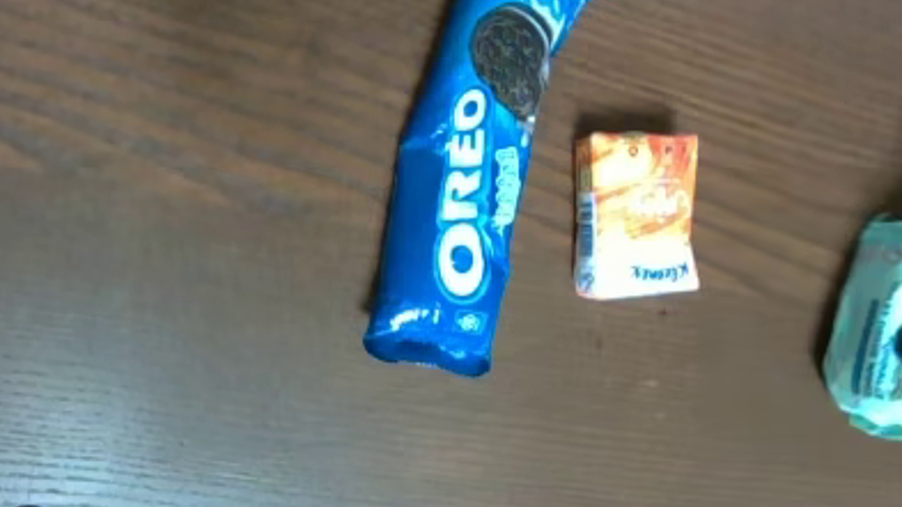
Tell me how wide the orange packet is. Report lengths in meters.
0.052
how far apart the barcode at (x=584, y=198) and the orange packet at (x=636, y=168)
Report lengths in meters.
0.026
